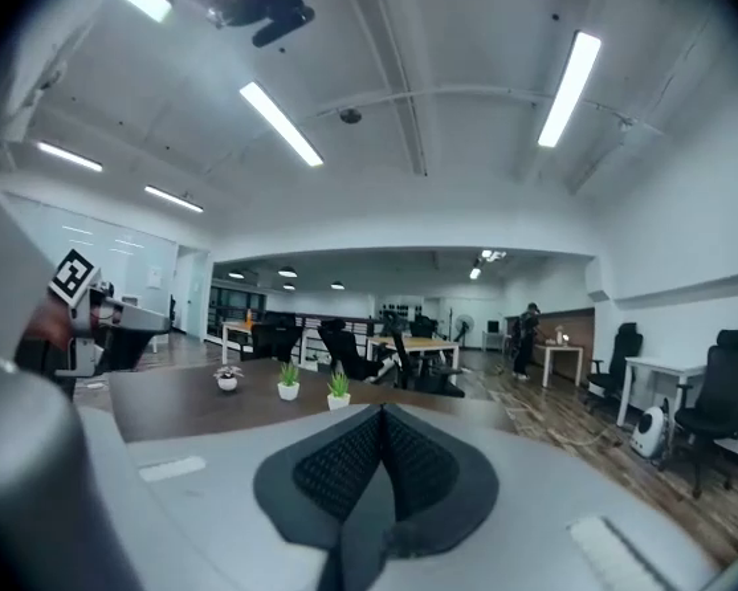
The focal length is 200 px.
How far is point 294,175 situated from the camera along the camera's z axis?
3359 millimetres

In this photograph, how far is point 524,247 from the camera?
2.224 meters

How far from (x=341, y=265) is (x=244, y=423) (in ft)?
16.304

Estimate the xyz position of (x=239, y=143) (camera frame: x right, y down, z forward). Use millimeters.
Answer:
(-2086, -2410, 2475)

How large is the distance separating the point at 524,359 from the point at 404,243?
10.662 ft

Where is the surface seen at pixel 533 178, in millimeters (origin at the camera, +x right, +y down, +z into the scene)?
(2242, -1675, 2046)

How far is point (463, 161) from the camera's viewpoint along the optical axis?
8.172 ft

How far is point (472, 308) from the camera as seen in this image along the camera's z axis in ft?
15.258

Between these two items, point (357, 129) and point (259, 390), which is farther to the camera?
point (357, 129)

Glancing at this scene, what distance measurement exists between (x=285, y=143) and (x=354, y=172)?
122.7 centimetres

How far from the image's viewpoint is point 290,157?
286.2 cm

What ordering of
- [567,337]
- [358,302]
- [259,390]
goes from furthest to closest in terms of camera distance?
[358,302], [567,337], [259,390]

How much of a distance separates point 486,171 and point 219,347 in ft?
20.963

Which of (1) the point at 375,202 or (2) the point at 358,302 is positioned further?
(2) the point at 358,302

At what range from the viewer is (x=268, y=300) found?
5.523 meters

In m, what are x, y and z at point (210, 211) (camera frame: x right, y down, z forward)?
(-4.301, -2.287, 4.468)

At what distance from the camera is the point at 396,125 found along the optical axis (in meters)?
2.127

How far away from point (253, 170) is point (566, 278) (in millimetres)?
6152

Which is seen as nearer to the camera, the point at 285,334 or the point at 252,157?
the point at 285,334

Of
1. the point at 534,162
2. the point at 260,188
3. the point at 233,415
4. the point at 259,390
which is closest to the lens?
the point at 233,415

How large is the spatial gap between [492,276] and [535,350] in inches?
85.67

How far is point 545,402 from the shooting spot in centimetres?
189.8

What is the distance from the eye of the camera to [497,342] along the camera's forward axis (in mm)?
4419
